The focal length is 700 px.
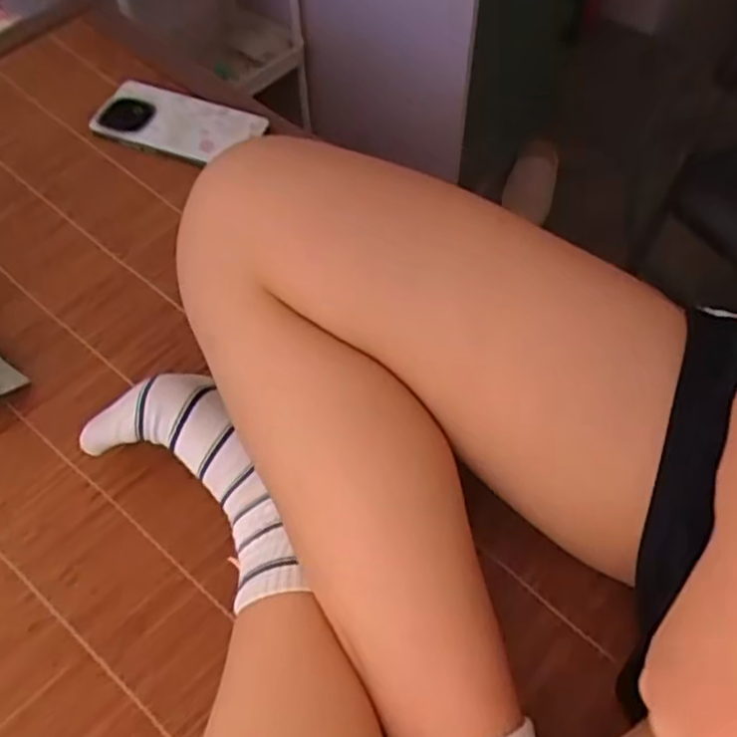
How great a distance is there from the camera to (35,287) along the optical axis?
0.591 m

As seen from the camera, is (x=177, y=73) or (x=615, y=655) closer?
(x=615, y=655)

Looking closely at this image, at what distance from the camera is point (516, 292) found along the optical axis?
0.403m

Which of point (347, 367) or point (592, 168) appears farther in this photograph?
point (592, 168)

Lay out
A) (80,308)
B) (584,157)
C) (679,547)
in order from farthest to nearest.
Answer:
1. (584,157)
2. (80,308)
3. (679,547)

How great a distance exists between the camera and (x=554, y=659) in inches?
18.32

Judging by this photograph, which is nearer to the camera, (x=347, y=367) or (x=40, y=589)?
(x=347, y=367)

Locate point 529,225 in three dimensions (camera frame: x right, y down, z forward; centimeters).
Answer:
(9.6, -8.5, 41.7)

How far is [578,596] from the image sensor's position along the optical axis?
468 mm

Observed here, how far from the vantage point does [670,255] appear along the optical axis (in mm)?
1047

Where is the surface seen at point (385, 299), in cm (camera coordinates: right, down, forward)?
(1.0, -3.9, 39.9)

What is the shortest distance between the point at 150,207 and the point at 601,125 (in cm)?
96.4

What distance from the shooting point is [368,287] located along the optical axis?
0.398 m

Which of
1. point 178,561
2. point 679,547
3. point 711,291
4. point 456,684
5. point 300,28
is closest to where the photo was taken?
point 456,684

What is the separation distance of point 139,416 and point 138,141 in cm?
32.3

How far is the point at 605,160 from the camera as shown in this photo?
1399mm

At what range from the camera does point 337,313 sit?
396 millimetres

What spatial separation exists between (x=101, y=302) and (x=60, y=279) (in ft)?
0.149

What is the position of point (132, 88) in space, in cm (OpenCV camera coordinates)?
(-23.4, -27.8, 69.5)

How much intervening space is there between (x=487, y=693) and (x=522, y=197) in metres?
1.122

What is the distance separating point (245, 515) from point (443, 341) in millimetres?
179

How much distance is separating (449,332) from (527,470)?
0.093m

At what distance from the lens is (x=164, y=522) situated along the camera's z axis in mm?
497
